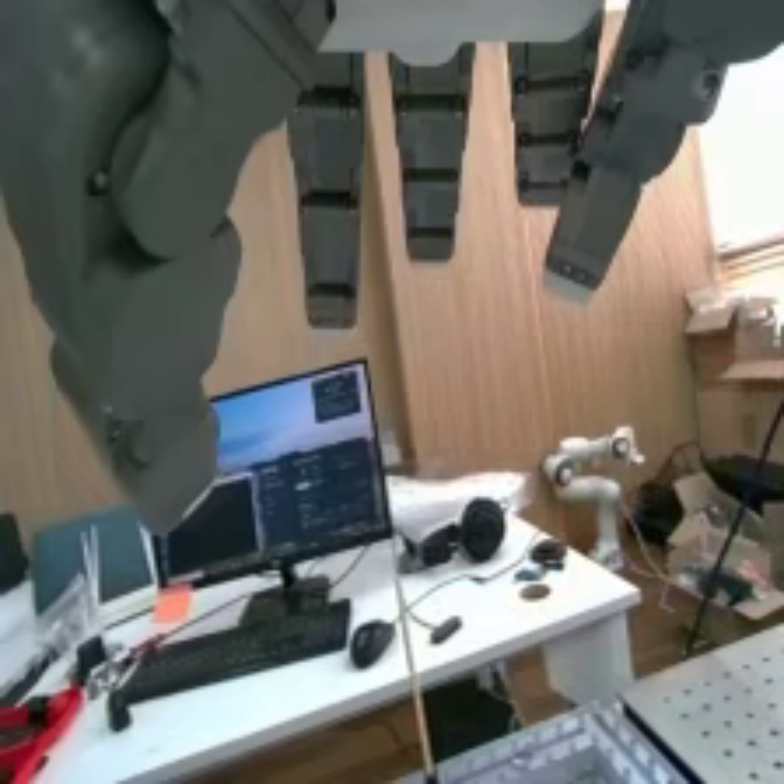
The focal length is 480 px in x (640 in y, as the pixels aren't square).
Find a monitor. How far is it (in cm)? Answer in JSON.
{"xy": [299, 470], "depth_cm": 114.0}
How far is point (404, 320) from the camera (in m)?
2.75
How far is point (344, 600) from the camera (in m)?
1.06
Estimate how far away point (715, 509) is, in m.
2.49
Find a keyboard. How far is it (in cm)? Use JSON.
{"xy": [267, 642], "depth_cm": 96.2}
